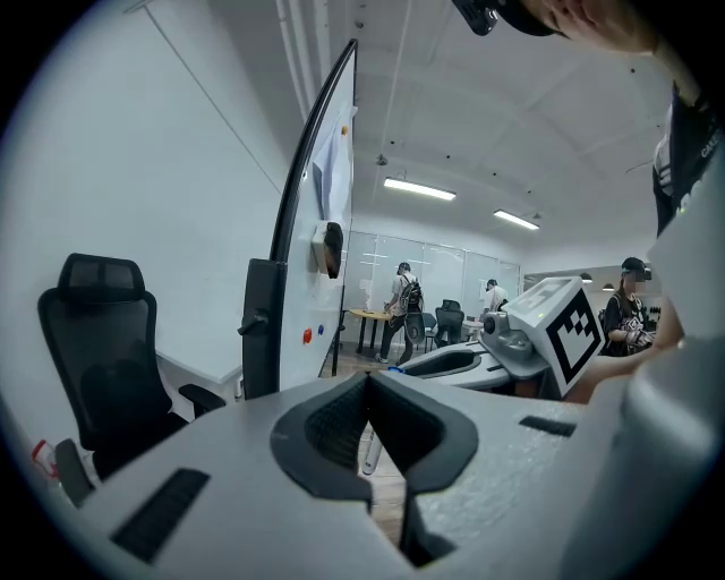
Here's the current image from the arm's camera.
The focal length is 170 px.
Operator: camera to the point at 478,257 distance pls
Tell me briefly.
Robot: 3.63 meters from the camera.
Operator: camera to the point at 288,163 distance pls
Tell me briefly.
Robot: 1.75 meters from the camera.
Operator: camera to the point at 407,225 distance pls
Tell me briefly.
Robot: 3.55 meters from the camera.
Operator: camera to the point at 408,214 distance pls
Tell me briefly.
Robot: 3.54 meters from the camera.
Operator: camera to the point at 225,242 distance pls
Tell me briefly.
Robot: 1.09 meters from the camera.
Operator: camera to the point at 453,147 distance pls
Tell me briefly.
Robot: 2.25 meters from the camera.
Operator: The point at 404,239 to the point at 478,257, how far? Tell me briefly.
Robot: I get 1.90 meters.
Operator: Give the depth of the point at 404,239 relative to the camera. Tell me briefly.
Robot: The camera is 3.54 meters from the point at 404,239.
